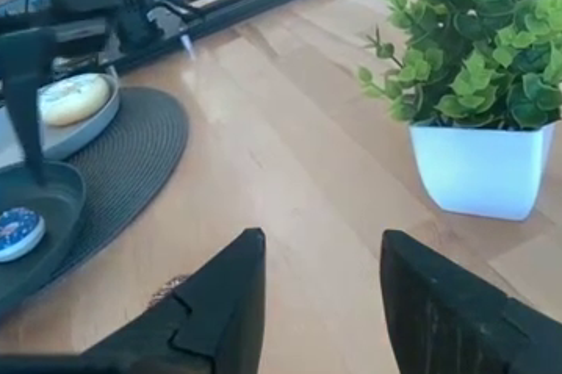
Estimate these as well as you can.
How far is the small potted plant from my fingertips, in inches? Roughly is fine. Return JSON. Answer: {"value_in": 7}
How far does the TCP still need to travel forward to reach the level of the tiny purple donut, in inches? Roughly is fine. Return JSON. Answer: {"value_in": 10}
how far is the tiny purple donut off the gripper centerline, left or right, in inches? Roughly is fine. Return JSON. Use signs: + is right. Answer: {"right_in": -8}
